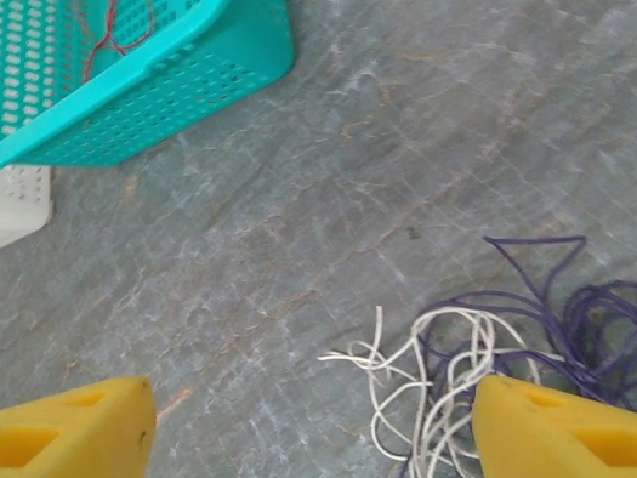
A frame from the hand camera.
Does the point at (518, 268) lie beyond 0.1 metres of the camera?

yes

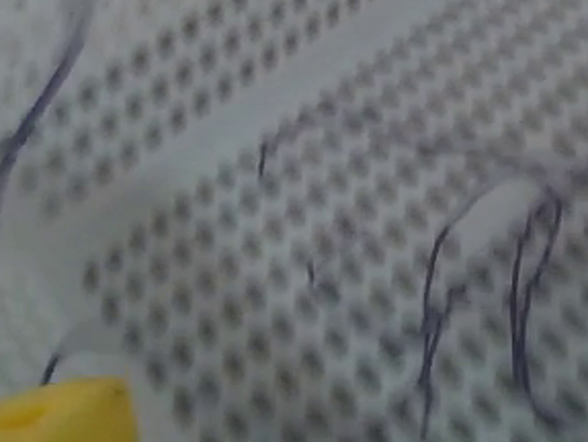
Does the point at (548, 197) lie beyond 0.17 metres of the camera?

yes

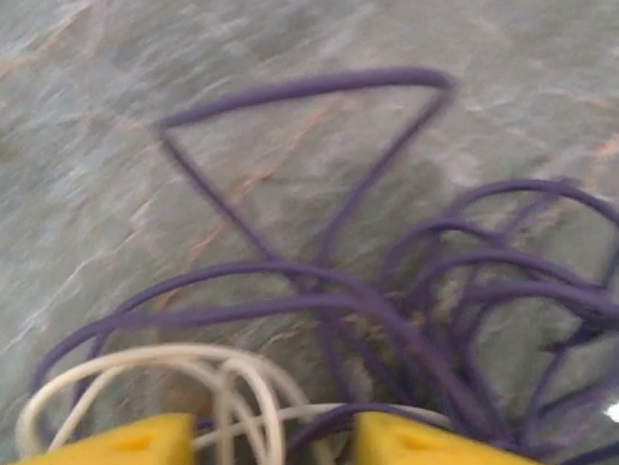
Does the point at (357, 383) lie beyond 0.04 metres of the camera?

yes

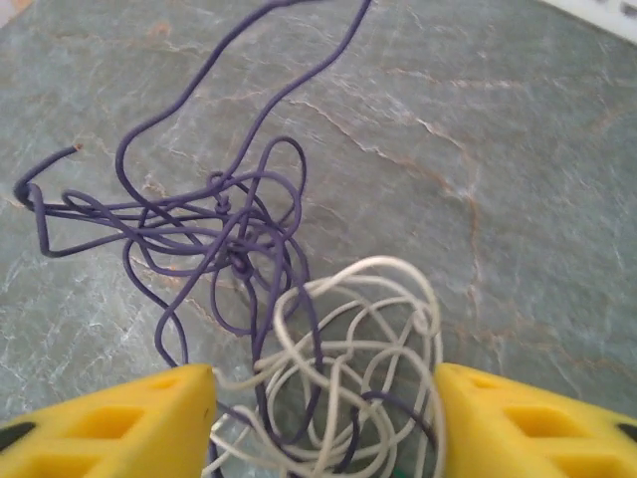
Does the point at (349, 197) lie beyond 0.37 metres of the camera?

no

